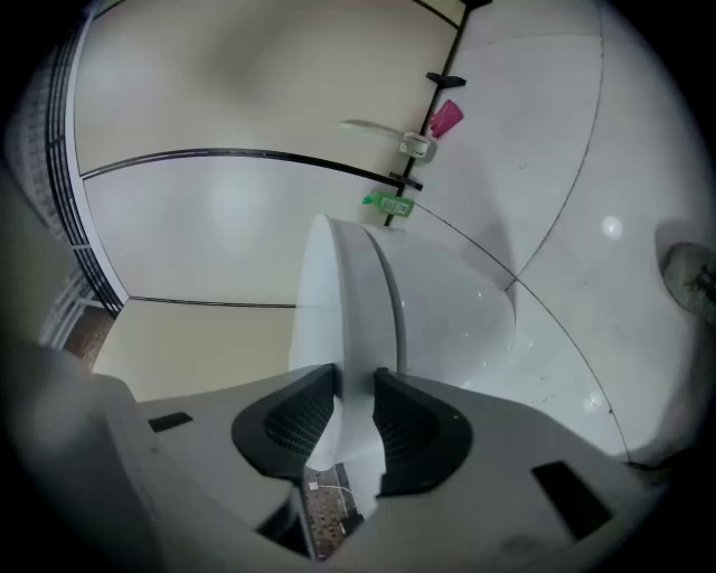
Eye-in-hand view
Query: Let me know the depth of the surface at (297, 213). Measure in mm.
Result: 711 millimeters.
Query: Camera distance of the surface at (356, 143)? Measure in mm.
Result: 565 millimeters.
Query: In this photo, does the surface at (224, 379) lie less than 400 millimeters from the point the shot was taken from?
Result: No.
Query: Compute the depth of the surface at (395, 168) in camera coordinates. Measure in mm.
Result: 672 millimeters.
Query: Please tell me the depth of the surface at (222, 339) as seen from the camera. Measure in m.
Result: 0.793 meters.
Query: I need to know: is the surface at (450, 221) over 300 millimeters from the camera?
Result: Yes.
